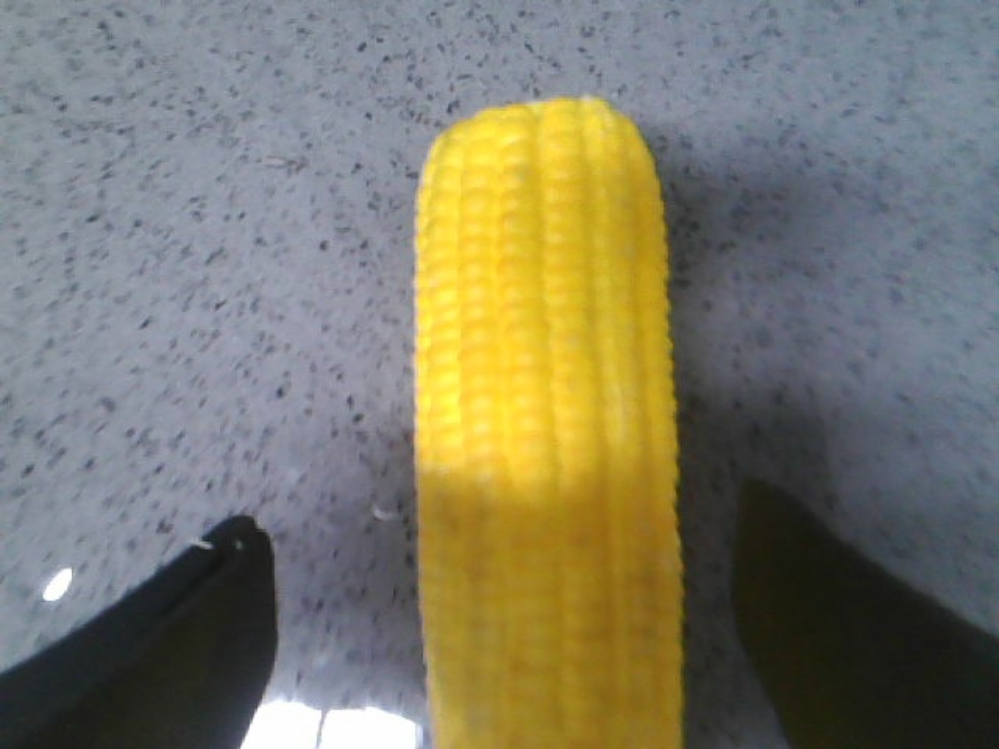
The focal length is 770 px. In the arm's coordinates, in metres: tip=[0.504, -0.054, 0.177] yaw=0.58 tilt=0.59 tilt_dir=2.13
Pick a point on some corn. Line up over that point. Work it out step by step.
Corn: pixel (548, 423)
Spot straight below the gripper: (513, 565)
Error right in the picture ~ 0.007 m
Error up in the picture ~ 0.023 m
Picture right, in the arm's axes = (cos(yaw), sin(yaw)) = (cos(0.58), sin(0.58)) = (0.836, 0.548)
Picture up, in the arm's axes = (-sin(yaw), cos(yaw)) = (-0.548, 0.836)
Move = error right * picture right + error up * picture up = 0.007 * (0.836, 0.548) + 0.023 * (-0.548, 0.836) = (-0.007, 0.023) m
Target = tip + move = (0.504, -0.054) + (-0.007, 0.023) = (0.497, -0.031) m
Distance to move = sqrt((-0.007)**2 + 0.023**2) = 0.024 m
Lined up before the move (within 0.02 m)? 0.024 >= 0.02, so no
